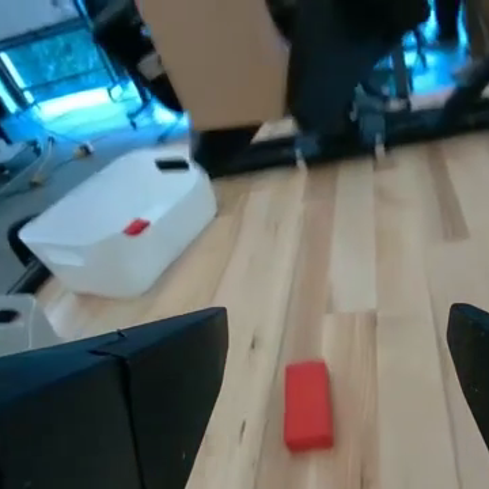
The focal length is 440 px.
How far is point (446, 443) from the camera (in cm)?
26.5
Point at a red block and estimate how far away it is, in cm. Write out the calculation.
Position in the image: (309, 405)
Opposite edges: (309, 360), (309, 450)
Apparent span = 450 - 360 = 90 px
Actual span ≈ 6.2 cm
Depth = focal length × actual span / apparent span = 440 × 6.2 / 90 = 30.3 cm
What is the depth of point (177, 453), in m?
0.076
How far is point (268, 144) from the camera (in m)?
0.660
